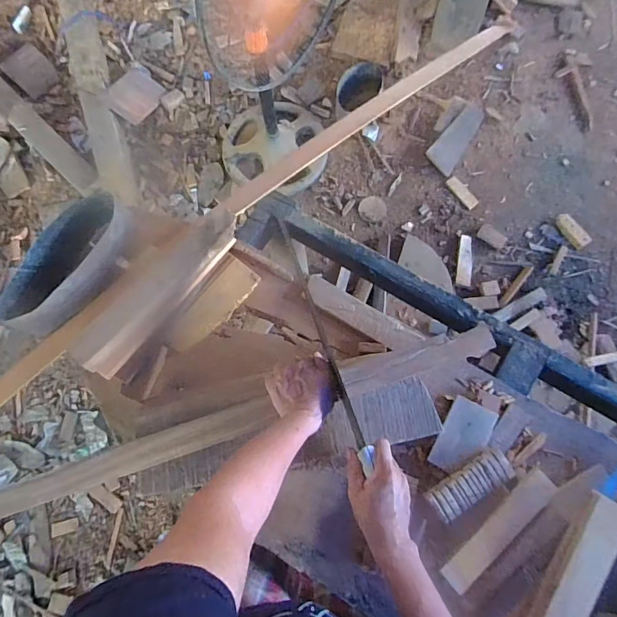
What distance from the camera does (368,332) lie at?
734mm

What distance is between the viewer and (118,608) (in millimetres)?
217

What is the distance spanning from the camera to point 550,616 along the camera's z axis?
576 mm

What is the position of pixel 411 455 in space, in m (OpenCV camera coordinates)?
(0.165, 0.237, 0.681)

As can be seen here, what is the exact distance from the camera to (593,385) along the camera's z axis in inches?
27.60

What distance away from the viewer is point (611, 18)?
173.6cm

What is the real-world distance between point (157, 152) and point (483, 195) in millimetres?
1237

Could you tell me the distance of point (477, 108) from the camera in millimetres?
1619

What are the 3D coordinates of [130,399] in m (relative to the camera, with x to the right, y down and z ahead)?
(-0.294, 0.150, 0.699)

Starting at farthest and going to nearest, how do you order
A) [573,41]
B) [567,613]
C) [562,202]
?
[573,41] > [562,202] > [567,613]

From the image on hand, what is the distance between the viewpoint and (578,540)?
0.593 m

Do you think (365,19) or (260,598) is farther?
(365,19)

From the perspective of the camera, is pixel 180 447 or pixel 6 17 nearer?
pixel 180 447

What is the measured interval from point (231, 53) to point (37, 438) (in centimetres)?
161.8

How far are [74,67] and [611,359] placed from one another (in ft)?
7.303

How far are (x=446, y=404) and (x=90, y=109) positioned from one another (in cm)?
167.7

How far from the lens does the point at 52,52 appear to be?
178.2cm

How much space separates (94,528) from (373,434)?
3.942 ft

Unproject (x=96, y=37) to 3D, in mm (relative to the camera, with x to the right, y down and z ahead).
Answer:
(-870, -1111, 1734)

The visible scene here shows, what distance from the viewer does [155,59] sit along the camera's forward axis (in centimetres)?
175.6

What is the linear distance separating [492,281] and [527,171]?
0.464 meters

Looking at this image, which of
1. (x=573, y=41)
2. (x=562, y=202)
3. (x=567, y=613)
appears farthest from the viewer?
(x=573, y=41)

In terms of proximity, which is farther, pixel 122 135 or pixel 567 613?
pixel 122 135
